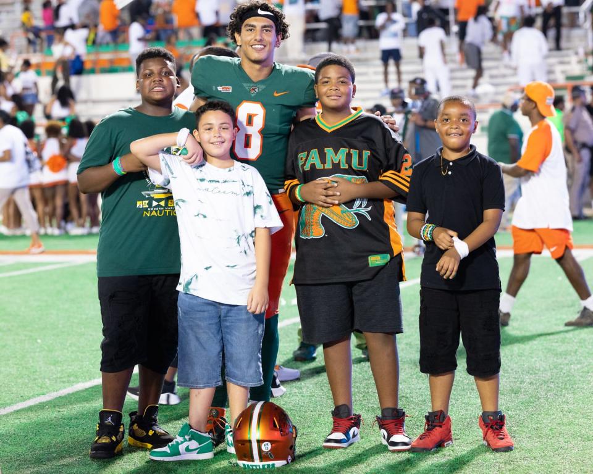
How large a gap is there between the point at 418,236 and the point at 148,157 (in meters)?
1.42

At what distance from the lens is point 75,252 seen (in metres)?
13.4

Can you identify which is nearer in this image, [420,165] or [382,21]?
[420,165]

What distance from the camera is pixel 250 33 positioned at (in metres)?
4.77

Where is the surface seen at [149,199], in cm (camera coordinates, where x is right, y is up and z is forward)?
(-77, 20, 463)

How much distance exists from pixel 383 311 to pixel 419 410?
3.12ft

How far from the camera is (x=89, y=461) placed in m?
4.43

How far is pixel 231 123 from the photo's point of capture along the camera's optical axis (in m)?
4.45

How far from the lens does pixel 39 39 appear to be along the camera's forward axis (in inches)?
1039

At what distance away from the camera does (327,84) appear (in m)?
4.57

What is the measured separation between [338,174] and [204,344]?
1108 millimetres

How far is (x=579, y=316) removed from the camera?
7566 mm

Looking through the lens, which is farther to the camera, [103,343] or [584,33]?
[584,33]

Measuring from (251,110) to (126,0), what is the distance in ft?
68.7

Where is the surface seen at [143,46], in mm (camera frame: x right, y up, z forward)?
(-3975, 4954, 23078)

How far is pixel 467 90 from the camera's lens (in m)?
20.8

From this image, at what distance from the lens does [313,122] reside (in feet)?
15.5

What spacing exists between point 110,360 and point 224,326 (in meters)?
0.64

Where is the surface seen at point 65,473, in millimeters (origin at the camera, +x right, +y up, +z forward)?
(-1112, -1138, 4277)

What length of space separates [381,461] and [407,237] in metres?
9.81

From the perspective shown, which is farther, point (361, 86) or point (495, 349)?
point (361, 86)
